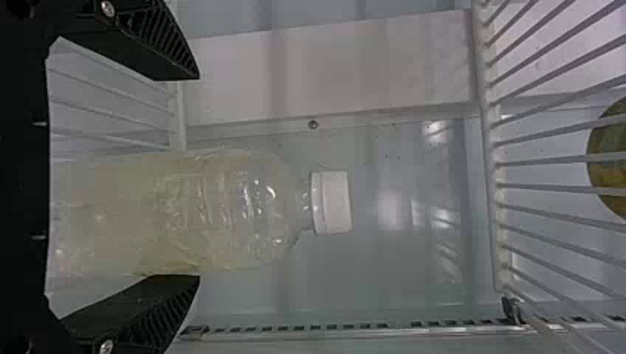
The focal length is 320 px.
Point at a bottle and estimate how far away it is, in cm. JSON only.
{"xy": [161, 213], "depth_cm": 13.9}
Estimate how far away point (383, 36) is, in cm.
28.9
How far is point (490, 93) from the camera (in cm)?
26.9
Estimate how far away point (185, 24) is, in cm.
32.6
